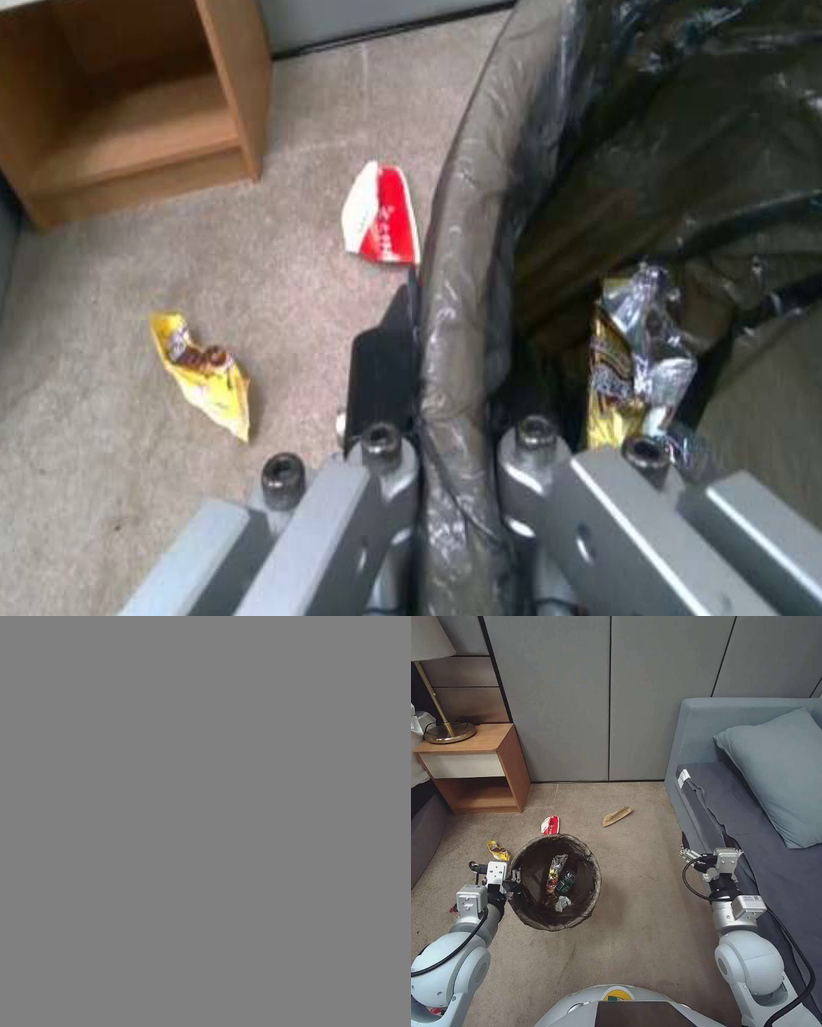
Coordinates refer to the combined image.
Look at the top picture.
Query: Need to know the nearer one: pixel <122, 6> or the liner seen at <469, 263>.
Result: The liner seen at <469, 263>
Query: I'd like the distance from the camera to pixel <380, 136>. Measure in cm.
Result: 85 cm
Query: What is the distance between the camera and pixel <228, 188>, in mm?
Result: 822 mm
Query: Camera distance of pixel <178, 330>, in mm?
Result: 635 mm
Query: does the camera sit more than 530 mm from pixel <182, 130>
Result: Yes
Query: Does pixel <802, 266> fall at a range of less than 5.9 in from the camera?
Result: No
